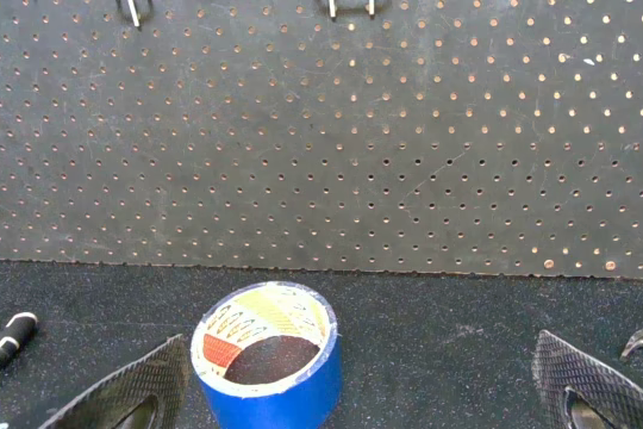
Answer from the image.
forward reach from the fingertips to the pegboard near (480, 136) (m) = 0.225
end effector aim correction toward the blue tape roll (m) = left: 0.039, down: 0.118
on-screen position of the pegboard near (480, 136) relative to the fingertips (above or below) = above
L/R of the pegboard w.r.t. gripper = right
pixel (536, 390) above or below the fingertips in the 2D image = below
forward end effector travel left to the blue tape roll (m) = 0.067
